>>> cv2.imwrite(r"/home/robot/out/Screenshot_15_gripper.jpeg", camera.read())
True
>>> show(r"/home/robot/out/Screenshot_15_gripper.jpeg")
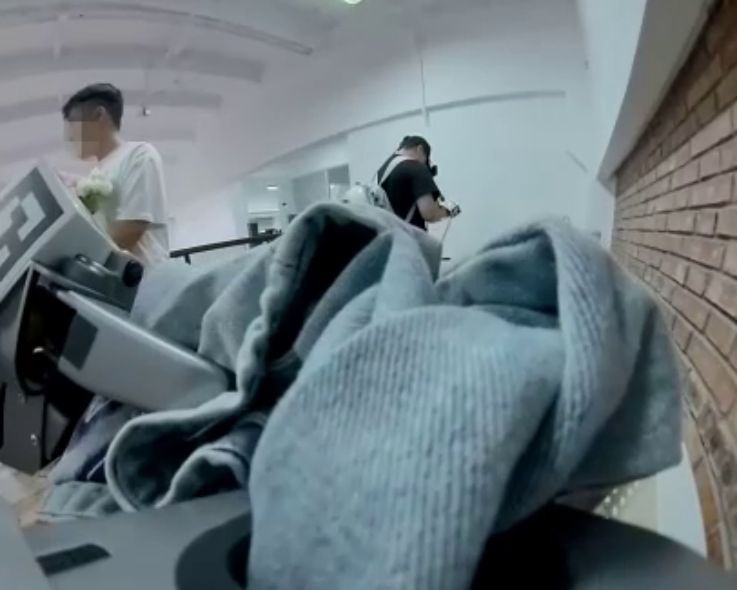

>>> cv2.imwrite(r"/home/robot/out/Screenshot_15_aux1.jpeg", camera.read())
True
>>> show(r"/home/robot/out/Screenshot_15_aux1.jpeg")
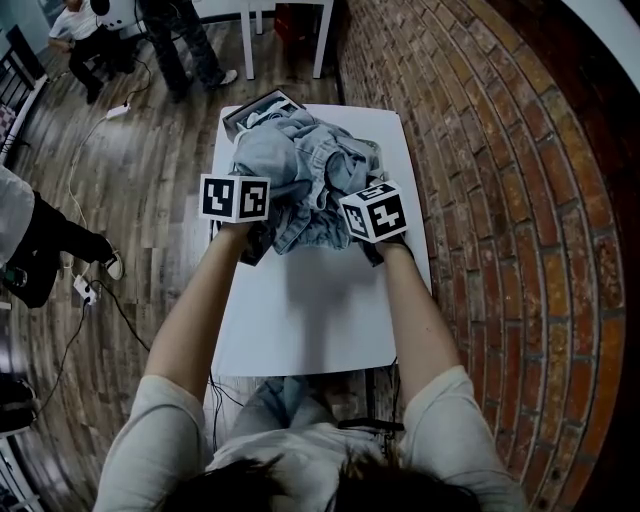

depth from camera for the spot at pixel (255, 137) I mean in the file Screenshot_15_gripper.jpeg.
The depth is 389 centimetres.
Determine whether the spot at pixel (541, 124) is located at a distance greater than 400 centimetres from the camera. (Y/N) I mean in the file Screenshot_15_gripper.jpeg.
N
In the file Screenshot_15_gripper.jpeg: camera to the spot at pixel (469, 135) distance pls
Depth: 225 centimetres.
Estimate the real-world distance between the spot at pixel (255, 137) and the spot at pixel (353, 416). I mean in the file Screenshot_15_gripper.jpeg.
~488 centimetres
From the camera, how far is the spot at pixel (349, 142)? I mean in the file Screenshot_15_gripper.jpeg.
The spot at pixel (349, 142) sits about 300 centimetres away.
